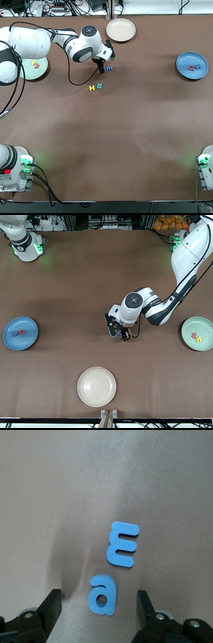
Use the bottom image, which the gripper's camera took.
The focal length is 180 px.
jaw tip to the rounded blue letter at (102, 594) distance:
12 mm
